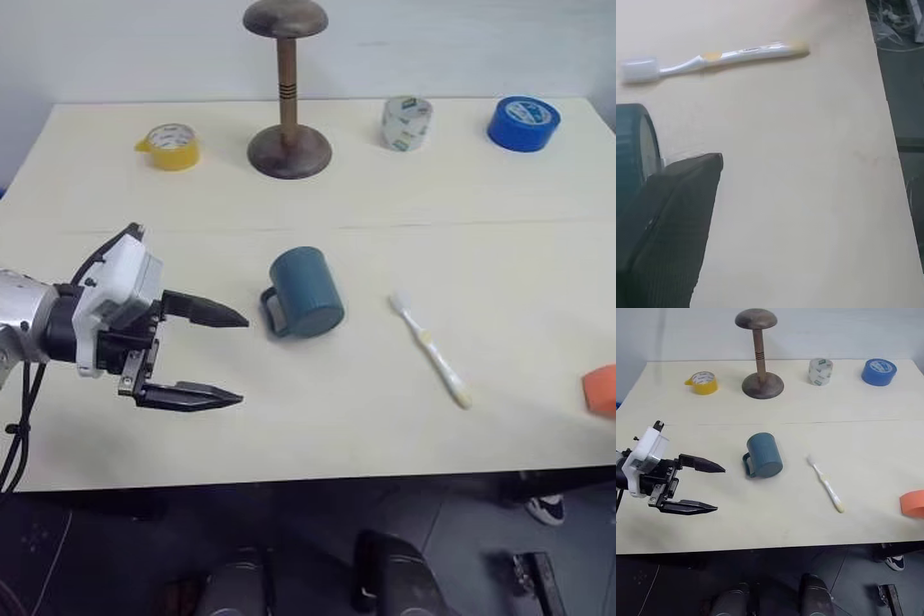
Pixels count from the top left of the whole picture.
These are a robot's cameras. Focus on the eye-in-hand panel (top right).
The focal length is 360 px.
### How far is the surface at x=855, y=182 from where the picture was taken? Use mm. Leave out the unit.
265

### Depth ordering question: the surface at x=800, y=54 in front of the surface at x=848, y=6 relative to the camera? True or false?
True.

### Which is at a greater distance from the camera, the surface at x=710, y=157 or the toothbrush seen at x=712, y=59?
toothbrush seen at x=712, y=59

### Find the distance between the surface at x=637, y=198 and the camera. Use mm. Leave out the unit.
73

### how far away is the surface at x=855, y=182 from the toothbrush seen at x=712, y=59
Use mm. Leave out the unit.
164

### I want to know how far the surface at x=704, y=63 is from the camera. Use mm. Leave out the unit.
318

